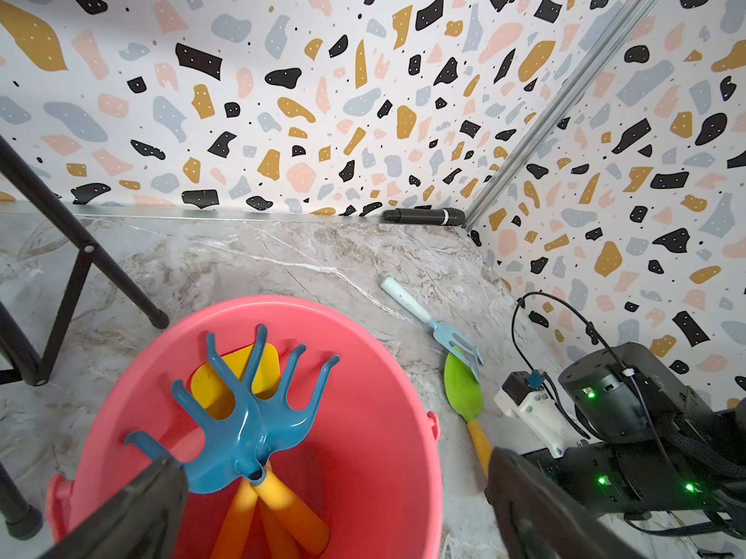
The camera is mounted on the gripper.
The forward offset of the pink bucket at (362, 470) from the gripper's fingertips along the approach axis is 12 cm.
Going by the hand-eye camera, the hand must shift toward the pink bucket down.
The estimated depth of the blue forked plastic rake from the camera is 26 cm.
